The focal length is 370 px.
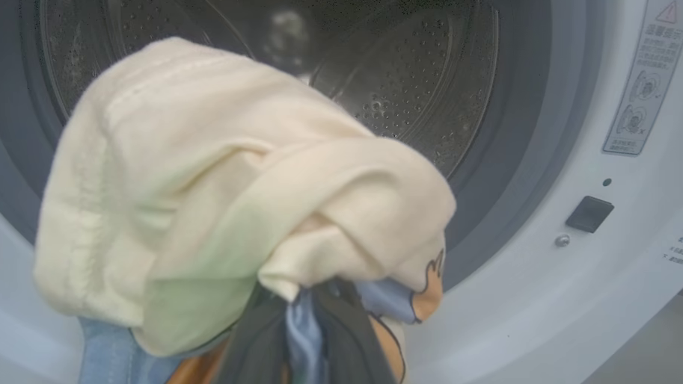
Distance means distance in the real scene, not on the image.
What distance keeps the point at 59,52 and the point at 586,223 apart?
1.120 ft

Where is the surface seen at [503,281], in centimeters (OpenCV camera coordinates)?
(10.5, 5.8, 24.9)

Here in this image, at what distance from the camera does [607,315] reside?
0.827 feet

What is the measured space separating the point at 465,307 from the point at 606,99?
0.494ft

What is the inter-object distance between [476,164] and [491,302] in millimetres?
98

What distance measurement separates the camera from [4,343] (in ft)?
0.720

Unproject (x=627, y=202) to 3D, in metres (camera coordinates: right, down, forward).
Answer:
(0.166, 0.006, 0.223)

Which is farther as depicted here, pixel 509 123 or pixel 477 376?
pixel 477 376

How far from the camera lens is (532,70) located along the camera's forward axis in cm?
18.7

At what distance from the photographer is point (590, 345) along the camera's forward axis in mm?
269

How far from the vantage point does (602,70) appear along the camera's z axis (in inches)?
7.14

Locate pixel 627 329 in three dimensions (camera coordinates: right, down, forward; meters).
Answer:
(0.196, 0.095, 0.263)

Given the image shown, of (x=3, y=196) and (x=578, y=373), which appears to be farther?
(x=578, y=373)

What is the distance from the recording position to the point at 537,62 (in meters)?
0.182

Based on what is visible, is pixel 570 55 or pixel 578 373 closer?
pixel 570 55

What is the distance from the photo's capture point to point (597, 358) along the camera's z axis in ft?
0.915

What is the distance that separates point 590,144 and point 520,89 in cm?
4.8

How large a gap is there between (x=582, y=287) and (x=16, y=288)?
0.360 metres

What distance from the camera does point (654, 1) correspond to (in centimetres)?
16.5

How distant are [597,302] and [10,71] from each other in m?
0.367

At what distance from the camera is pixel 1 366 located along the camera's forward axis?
0.224 metres
